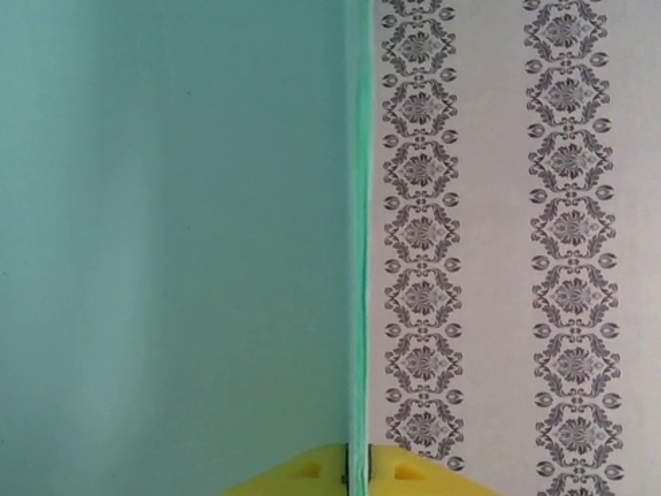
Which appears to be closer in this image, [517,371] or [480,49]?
[517,371]

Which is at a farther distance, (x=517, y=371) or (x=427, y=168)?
(x=427, y=168)

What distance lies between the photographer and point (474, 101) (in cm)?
49.0

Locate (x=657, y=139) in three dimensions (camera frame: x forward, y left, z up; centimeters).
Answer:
(44.3, -28.1, 9.4)

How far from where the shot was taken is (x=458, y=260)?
1.569 ft

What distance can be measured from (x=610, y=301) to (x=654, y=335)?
0.04 m

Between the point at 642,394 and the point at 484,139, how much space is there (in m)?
0.26

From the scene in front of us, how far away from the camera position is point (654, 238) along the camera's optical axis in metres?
0.43

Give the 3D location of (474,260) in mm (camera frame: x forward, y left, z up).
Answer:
(474, -131, -11)

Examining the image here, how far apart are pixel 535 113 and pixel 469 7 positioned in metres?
0.12

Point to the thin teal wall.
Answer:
(358, 284)

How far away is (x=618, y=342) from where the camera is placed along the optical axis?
0.43 meters

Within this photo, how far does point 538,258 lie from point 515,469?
7.34 inches

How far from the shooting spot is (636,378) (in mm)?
426

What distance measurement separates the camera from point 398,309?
1.601 ft

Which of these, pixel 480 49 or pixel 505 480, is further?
pixel 480 49

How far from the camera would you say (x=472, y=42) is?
49.7 centimetres

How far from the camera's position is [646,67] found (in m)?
0.45
